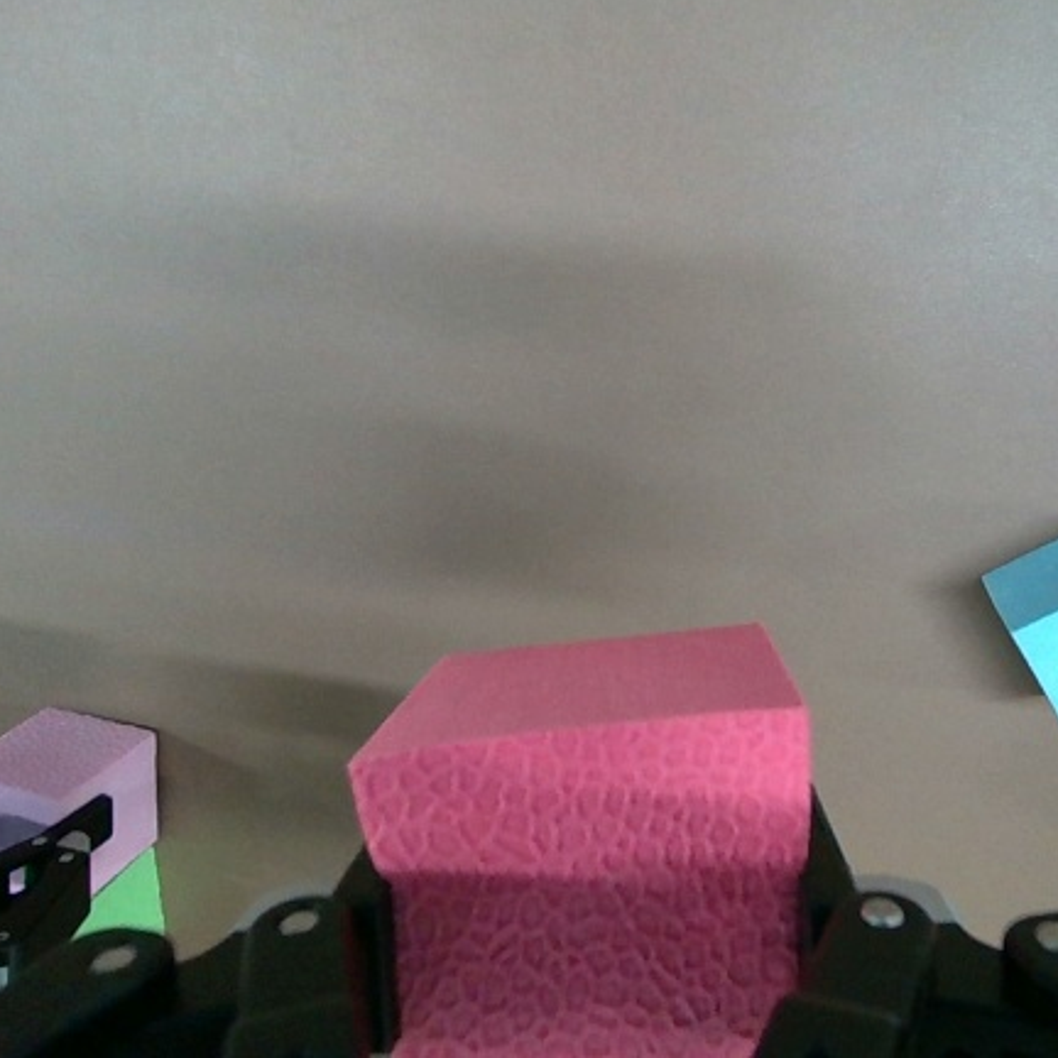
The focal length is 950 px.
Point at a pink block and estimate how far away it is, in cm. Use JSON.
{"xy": [581, 811], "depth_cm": 12.3}
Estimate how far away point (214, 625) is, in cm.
44.2
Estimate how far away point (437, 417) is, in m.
0.40
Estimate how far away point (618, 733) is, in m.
0.12
